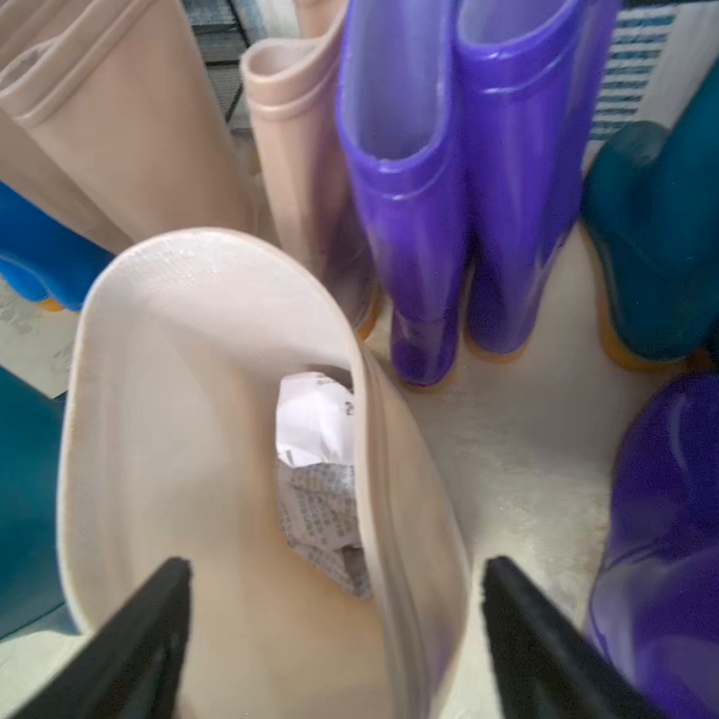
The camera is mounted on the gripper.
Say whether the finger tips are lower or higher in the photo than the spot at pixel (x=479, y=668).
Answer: The finger tips are higher in the photo.
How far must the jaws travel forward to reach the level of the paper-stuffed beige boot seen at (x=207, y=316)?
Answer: About 11.8 cm, forward only.
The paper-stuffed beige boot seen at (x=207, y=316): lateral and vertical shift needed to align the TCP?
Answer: Approximately 6.4 cm left and 1.8 cm up.
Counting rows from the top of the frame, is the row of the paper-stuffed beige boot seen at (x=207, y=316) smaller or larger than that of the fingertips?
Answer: The row number is smaller for the paper-stuffed beige boot seen at (x=207, y=316).
